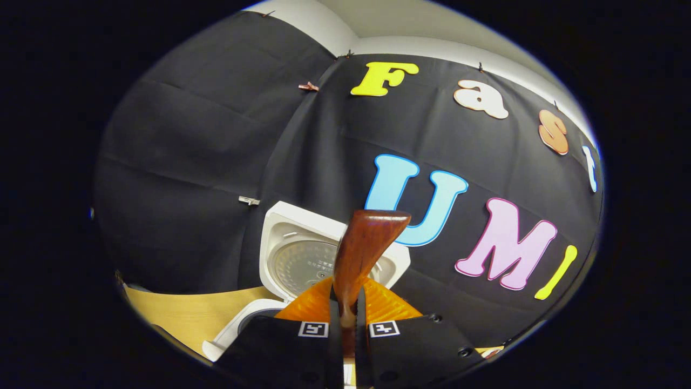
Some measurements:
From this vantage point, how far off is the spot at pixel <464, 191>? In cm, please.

46.5 cm.

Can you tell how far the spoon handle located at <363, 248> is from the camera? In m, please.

0.082 m.

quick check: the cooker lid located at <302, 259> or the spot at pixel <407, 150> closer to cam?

The cooker lid located at <302, 259>.

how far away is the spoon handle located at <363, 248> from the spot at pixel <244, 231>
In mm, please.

852 mm.

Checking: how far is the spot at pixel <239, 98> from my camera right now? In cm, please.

58.1 cm.

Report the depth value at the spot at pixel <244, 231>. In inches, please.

29.2 in.

